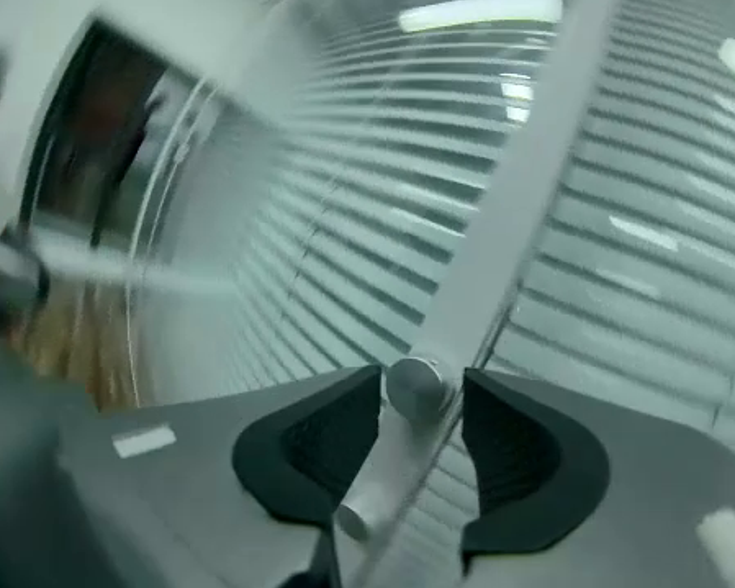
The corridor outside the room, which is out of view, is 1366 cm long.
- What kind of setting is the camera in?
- It seems to be an indoor space, right up against a ribbed, glossy panelled surface with a pale frame.
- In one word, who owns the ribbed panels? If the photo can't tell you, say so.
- Unknown
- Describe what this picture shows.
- A gripper with two dark fingers is held around a round, silvery knob on a pale strip between shiny ribbed panels.
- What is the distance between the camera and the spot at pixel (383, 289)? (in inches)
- 7 inches.
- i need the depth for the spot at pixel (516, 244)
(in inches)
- 4 inches.
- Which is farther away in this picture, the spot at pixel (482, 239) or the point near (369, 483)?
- The point near (369, 483).
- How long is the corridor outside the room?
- The corridor is 1366 cm long.
